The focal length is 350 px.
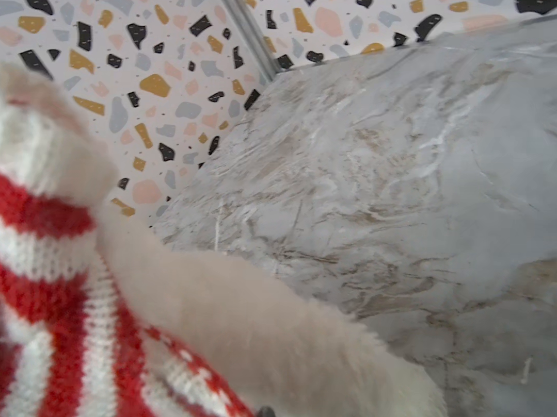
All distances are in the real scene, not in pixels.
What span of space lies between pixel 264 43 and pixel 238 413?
851mm

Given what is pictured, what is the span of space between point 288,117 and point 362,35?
19.4cm

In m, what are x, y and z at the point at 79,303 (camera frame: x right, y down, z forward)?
(-0.050, 0.023, 0.083)

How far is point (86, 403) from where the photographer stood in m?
0.083

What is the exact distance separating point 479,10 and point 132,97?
604 millimetres

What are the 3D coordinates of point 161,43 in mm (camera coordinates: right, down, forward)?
(-243, -316, 717)

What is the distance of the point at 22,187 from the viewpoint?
7.2 centimetres

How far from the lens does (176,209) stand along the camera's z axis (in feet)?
2.204

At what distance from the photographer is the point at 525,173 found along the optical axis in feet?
1.090

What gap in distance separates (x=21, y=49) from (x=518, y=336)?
76.7cm

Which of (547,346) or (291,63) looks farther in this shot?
(291,63)

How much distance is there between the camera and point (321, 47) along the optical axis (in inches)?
29.43

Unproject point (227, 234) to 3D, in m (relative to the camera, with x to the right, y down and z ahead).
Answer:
(-0.078, 0.038, 0.517)

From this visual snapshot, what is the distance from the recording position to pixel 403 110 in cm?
48.9

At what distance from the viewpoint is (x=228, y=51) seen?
809mm

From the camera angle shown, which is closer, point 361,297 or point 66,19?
point 361,297

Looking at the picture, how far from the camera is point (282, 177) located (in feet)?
1.771

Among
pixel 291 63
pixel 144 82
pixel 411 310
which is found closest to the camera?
pixel 411 310

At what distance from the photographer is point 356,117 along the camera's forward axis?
53.5 cm

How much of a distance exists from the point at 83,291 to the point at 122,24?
727 millimetres

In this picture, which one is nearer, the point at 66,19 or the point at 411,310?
the point at 411,310

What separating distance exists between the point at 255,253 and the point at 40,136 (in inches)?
15.52

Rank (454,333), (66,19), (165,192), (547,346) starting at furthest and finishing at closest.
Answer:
1. (165,192)
2. (66,19)
3. (454,333)
4. (547,346)
